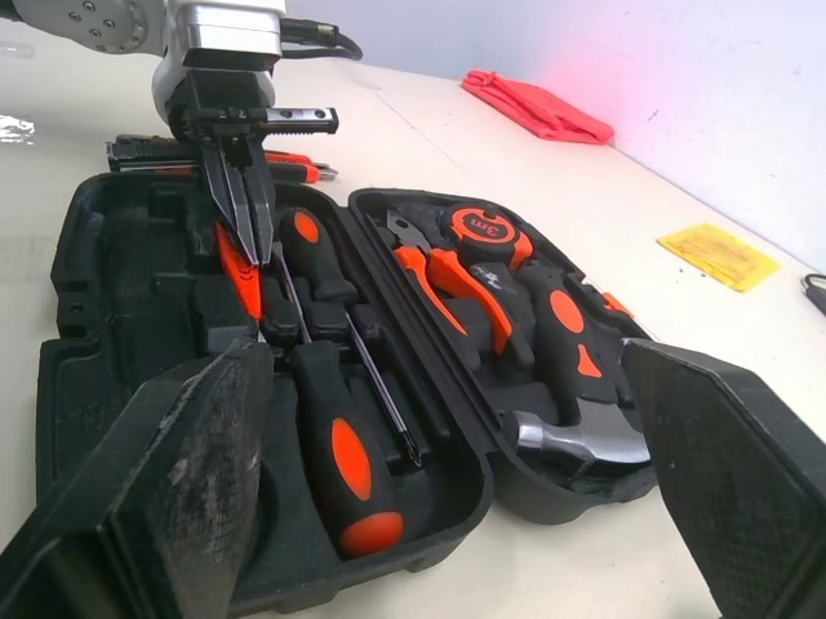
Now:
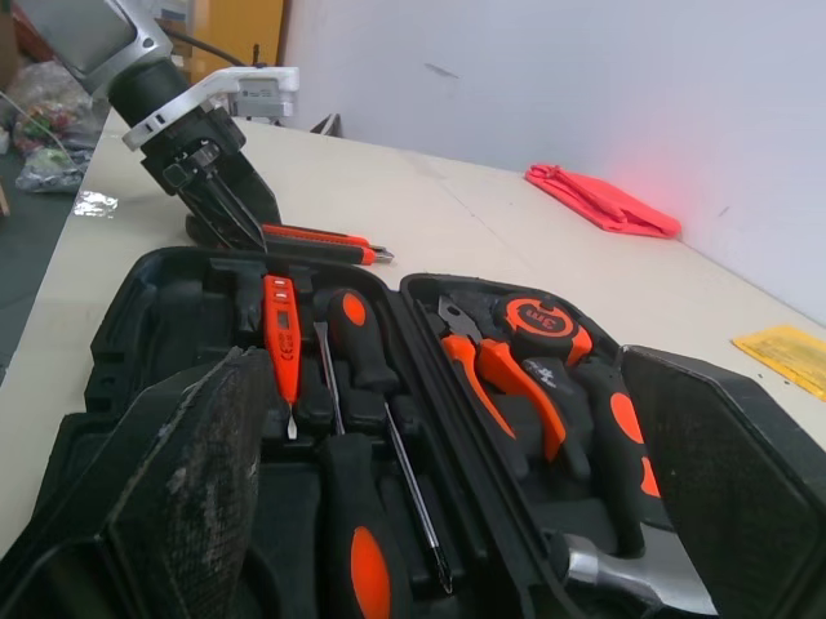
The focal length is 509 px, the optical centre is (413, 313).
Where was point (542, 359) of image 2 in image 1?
[488, 264]
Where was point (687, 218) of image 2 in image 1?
[619, 124]
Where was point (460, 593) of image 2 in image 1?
[428, 466]
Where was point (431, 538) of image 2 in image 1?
[399, 424]
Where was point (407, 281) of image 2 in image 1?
[355, 197]
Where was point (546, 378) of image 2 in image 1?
[492, 281]
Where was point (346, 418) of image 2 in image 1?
[311, 328]
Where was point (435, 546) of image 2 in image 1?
[403, 430]
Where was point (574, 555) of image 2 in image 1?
[523, 427]
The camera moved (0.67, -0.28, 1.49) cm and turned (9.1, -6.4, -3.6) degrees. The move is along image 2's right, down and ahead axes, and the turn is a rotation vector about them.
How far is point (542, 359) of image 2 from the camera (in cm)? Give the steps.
Same point in image 1: (488, 264)
Lens distortion: small
Without the rotation = (488, 264) rotated by (-9.1, 6.4, 3.6) degrees = (548, 352)
Parallax in y = 352 - 359 = -7 px, too small to triangulate
Depth ≈ 29.7 cm
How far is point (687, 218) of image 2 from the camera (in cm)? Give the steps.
Same point in image 1: (619, 124)
Lens distortion: small
Without the rotation = (619, 124) rotated by (-9.1, 6.4, 3.6) degrees = (687, 219)
Parallax in y = 219 - 218 = 1 px, too small to triangulate
Depth ≈ 81.7 cm
